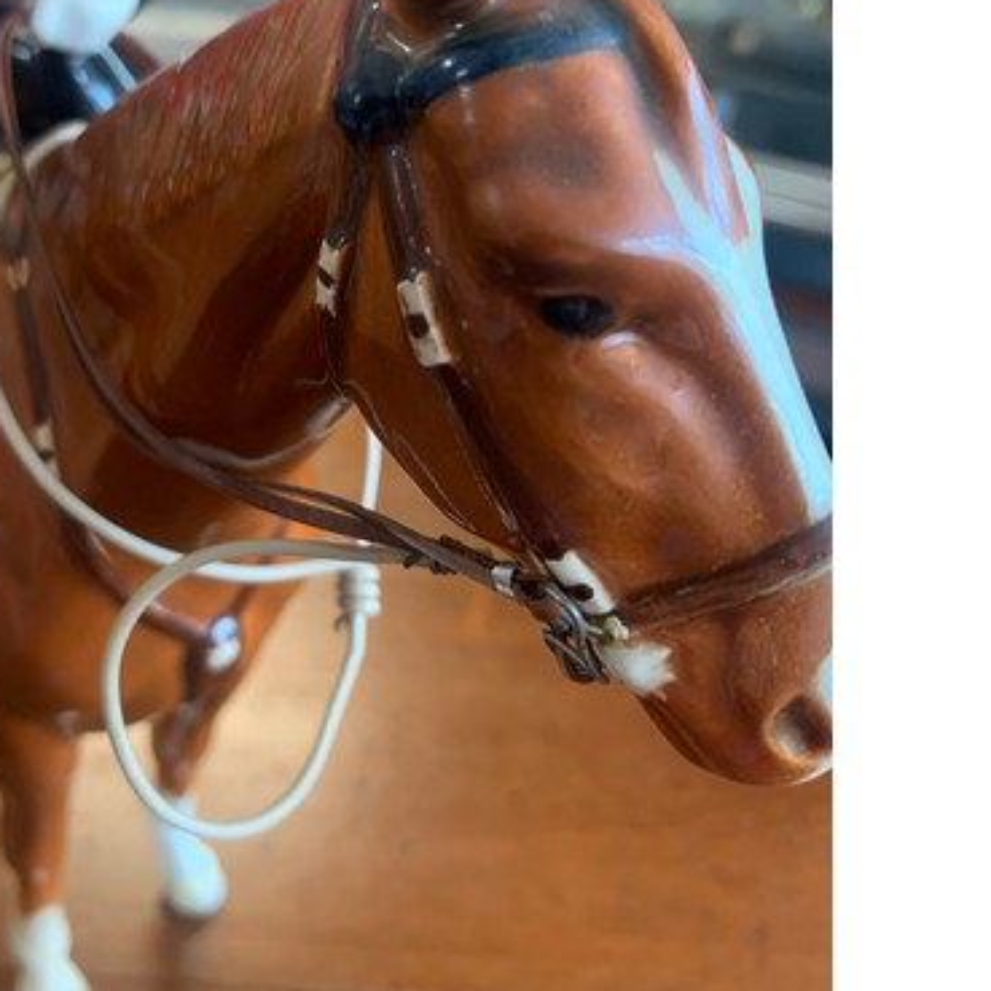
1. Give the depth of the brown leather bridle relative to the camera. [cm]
16.9
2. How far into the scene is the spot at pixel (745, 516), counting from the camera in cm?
16.9
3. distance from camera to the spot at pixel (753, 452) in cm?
16.8
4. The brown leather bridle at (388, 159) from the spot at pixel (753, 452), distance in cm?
3.8
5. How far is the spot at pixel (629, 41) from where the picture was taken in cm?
16.6
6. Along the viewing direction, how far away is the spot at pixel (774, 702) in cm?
17.5
